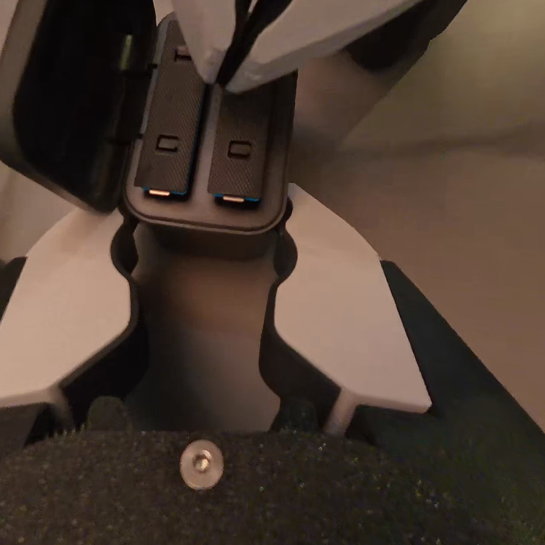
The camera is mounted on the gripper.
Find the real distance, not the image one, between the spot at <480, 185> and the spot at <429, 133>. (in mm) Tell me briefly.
About 30 millimeters.
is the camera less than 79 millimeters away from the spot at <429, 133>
No
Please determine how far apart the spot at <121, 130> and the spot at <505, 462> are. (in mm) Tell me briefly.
Approximately 111 millimeters.
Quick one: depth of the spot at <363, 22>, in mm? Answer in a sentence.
It's roughly 67 millimeters from the lens.
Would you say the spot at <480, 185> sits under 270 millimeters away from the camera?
Yes
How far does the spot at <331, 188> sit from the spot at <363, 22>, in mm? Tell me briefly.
roughly 91 millimeters
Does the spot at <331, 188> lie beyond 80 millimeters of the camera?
Yes
